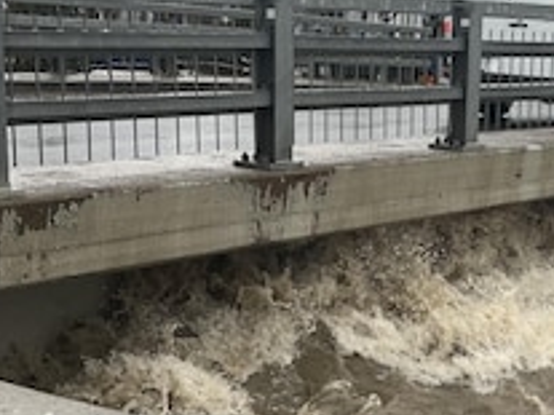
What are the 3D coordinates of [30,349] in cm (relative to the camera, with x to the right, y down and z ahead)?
(-125, 73, 686)

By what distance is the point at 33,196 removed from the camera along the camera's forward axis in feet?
20.7

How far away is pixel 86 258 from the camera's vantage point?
6.48 metres

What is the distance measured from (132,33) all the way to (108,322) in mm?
1550

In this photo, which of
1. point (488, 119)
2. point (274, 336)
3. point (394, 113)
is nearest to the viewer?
point (274, 336)

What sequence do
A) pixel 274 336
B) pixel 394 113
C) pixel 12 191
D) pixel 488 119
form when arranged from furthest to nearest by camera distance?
pixel 394 113 > pixel 488 119 > pixel 274 336 > pixel 12 191

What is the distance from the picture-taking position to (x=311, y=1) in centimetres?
753

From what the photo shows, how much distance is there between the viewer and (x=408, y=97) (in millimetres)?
8419

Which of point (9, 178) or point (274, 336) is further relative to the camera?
point (274, 336)

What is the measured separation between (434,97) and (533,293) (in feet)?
6.03

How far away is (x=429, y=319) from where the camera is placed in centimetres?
843

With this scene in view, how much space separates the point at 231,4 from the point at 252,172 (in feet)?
3.05

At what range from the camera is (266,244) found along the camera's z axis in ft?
24.8

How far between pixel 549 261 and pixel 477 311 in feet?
5.75

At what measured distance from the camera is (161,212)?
6.79 meters

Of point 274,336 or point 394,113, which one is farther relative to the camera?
point 394,113

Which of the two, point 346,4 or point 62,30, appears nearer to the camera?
point 62,30

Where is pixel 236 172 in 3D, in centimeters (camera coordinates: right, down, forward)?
(-22, -19, 733)

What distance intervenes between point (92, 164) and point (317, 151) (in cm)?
183

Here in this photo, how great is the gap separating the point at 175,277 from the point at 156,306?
252 mm

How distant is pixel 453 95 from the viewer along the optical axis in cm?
886

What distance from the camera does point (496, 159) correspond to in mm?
9076

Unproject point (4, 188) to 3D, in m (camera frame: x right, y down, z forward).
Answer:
(-1.26, -0.08, 6.26)
